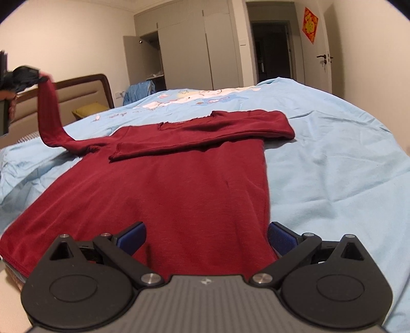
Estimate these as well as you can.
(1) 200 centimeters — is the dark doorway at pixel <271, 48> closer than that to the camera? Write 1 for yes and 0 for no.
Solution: 0
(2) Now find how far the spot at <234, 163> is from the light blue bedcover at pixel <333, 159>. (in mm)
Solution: 153 millimeters
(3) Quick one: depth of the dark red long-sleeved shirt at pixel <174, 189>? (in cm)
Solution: 23.5 centimeters
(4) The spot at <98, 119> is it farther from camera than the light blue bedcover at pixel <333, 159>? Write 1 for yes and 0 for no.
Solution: 1
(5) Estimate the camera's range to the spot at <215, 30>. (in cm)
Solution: 233.8 centimeters
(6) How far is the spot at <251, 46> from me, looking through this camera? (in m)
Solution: 2.370 meters
